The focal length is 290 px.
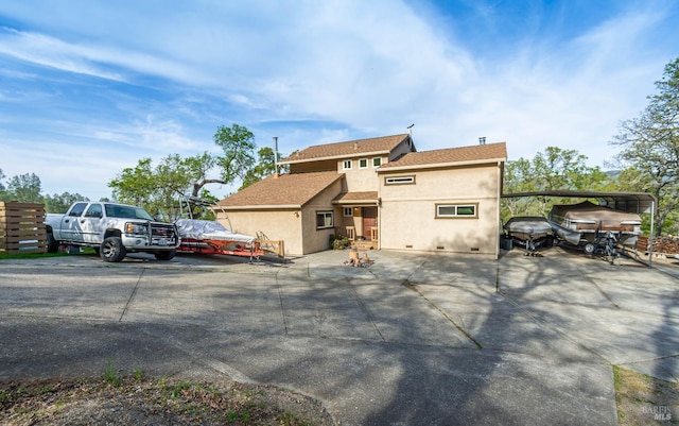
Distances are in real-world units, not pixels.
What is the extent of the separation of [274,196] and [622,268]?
629 inches

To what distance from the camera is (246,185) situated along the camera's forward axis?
31734 mm

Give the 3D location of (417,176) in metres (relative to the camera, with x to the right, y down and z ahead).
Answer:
(4.19, -1.94, 15.80)

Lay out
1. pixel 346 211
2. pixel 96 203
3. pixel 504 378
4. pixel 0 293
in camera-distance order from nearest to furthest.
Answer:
1. pixel 504 378
2. pixel 0 293
3. pixel 96 203
4. pixel 346 211

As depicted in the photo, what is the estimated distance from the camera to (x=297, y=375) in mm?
3787

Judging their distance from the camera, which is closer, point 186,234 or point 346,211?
point 186,234

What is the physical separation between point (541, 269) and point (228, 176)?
2859 centimetres

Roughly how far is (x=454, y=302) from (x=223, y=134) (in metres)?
29.0

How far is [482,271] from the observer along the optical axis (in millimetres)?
11062

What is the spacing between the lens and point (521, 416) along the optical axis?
10.5 ft

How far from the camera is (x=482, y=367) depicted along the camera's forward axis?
14.0 ft

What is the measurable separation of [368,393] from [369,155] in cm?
1593

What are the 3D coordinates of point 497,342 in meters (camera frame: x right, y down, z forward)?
(2.80, 2.30, 5.21)

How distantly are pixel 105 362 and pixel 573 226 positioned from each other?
1726cm

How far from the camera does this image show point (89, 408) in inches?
104

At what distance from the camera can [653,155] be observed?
19.6 m

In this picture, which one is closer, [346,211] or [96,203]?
[96,203]

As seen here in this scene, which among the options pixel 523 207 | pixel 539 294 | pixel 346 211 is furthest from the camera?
pixel 523 207

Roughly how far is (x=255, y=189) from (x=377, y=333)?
15537 mm

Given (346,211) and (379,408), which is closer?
(379,408)

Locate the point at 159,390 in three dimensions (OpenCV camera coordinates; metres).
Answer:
(-1.93, 1.91, 3.16)

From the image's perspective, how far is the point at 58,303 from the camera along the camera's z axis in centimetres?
557

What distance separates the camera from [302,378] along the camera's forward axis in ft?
12.2
